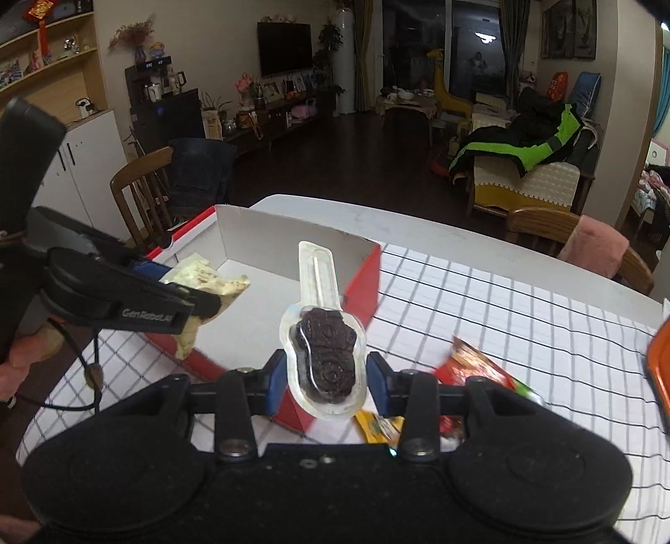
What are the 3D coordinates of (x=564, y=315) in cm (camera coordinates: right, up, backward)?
(37.8, -4.8, -39.1)

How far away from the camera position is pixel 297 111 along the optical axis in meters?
3.316

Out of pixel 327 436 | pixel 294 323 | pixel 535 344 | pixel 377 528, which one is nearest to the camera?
pixel 377 528

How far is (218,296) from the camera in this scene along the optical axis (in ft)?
0.743

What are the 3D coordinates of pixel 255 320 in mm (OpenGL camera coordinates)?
(-101, -48, -422)

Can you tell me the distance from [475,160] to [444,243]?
1421mm

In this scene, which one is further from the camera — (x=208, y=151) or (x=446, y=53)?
(x=446, y=53)

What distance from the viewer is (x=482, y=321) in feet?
1.314

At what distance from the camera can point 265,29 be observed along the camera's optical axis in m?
2.552

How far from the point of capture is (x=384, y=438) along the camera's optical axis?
0.275m

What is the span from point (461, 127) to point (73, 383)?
4289 mm

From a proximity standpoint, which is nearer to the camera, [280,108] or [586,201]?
[586,201]

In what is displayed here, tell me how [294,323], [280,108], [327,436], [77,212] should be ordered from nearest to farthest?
[294,323]
[327,436]
[77,212]
[280,108]

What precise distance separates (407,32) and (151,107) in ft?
12.708

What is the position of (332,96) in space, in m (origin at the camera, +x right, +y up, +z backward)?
(0.057, 2.692, -3.849)

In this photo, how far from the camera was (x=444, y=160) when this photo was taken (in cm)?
245.6

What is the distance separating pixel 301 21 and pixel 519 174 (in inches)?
139.17

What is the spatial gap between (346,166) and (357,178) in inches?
10.82

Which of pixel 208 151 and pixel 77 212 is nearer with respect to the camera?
pixel 208 151

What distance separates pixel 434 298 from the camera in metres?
0.439

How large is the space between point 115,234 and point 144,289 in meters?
2.090

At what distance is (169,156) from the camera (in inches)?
42.55

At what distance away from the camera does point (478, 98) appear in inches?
138.59
